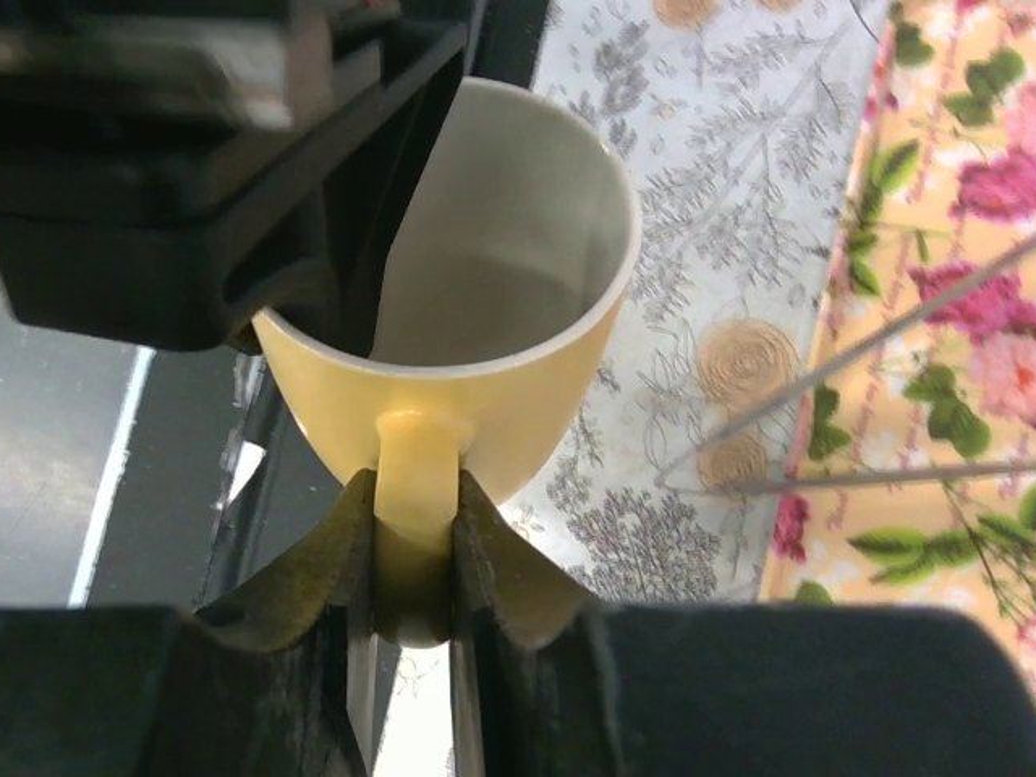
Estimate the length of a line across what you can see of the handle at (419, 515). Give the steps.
True size ≈ 4.1 cm
Endpoints: (414, 647), (424, 414)
Size in pixels = √((424 - 414)² + (647 - 414)²) = 233 px
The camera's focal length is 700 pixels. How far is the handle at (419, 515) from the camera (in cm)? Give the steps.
Depth = focal length · true size / size in pixels = 700 · 4.1 / 233 = 12.3 cm
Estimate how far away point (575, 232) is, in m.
0.159
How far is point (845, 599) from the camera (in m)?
0.260
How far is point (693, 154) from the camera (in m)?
0.307
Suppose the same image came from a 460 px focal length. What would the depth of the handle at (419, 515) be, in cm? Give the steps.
Depth = focal length · true size / size in pixels = 460 · 4.1 / 233 = 8.1 cm
